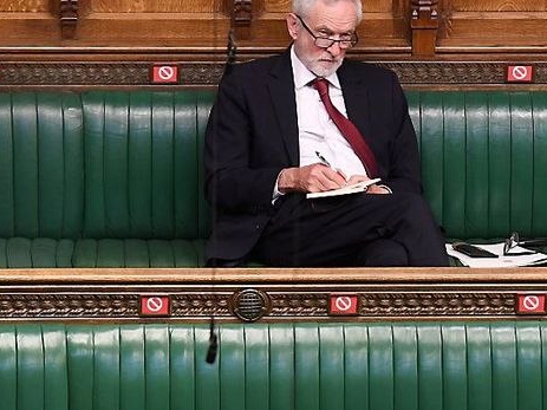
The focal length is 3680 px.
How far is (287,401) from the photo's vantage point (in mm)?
10106

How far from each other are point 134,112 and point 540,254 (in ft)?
5.46

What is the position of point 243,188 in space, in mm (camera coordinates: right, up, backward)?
(-98, 55, -12174)

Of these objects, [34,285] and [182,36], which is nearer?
[34,285]

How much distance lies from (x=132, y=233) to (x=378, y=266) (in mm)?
2077

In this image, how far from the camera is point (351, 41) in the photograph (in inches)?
495

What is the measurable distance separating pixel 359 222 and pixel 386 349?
171 cm

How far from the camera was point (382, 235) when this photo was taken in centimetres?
1184

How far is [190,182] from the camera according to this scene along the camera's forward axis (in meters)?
13.2

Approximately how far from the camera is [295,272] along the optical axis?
10.2 m

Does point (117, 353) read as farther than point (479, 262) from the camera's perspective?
No

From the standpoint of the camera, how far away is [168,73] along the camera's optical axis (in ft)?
44.7

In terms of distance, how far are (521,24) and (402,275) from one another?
3.99 m

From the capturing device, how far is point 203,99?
13331 millimetres

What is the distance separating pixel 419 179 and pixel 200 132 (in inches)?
35.8

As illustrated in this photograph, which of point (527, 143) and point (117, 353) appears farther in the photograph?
point (527, 143)

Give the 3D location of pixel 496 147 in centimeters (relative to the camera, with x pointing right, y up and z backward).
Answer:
(81, 21, -1337)

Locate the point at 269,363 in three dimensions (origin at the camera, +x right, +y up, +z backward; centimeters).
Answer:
(-1, -43, -1011)

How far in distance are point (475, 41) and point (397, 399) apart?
4.01m

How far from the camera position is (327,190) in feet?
38.8

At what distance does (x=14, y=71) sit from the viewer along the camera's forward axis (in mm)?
13543
